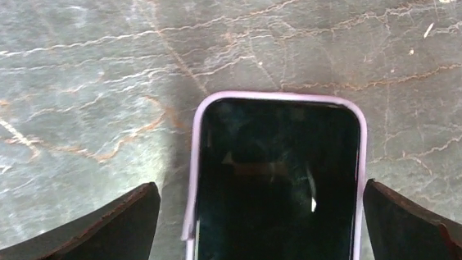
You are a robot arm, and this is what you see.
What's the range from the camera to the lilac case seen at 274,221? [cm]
15.4
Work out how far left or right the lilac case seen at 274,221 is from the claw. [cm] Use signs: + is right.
0.5
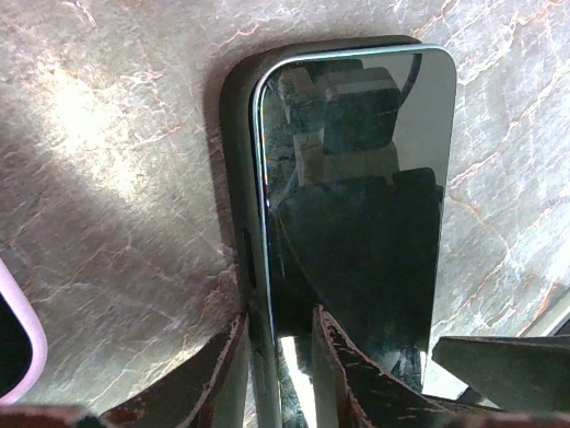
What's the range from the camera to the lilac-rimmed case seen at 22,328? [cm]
10.0
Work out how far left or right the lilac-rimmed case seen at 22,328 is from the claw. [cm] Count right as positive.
-5.4
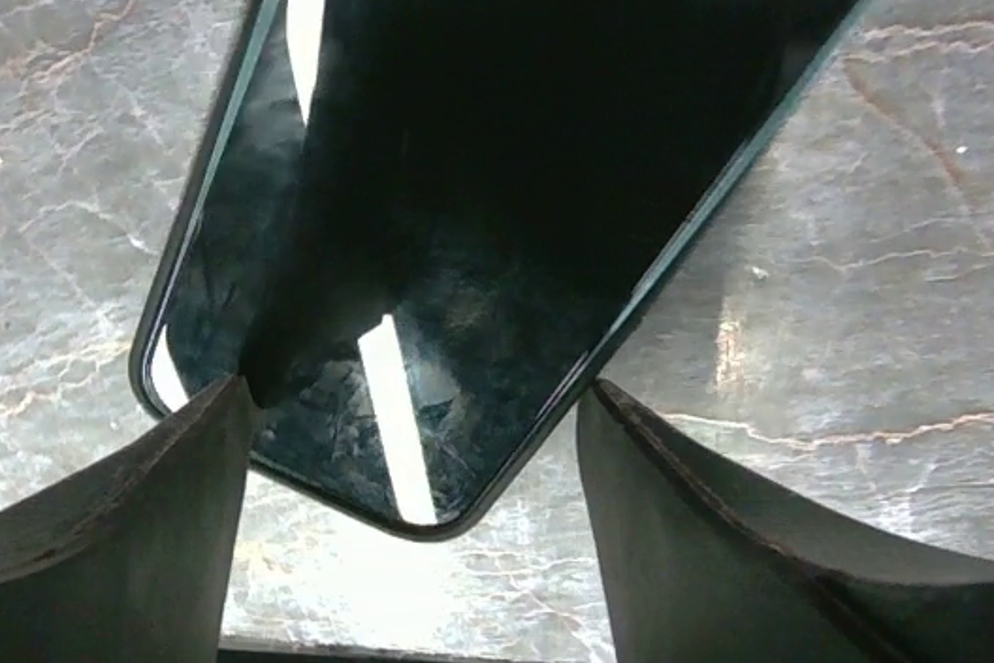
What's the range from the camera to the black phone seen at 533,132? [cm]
12.6
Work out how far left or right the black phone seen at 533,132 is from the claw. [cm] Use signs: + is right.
1.9
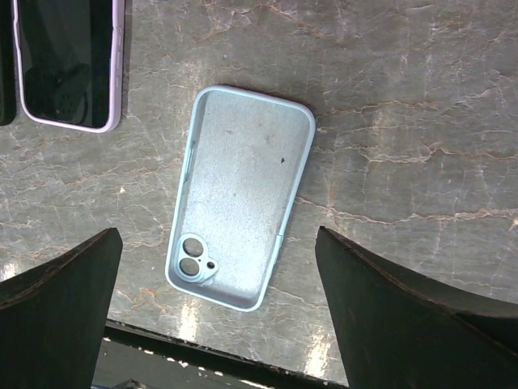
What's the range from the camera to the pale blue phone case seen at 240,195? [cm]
23.9
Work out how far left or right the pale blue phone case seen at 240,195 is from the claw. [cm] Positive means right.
1.5
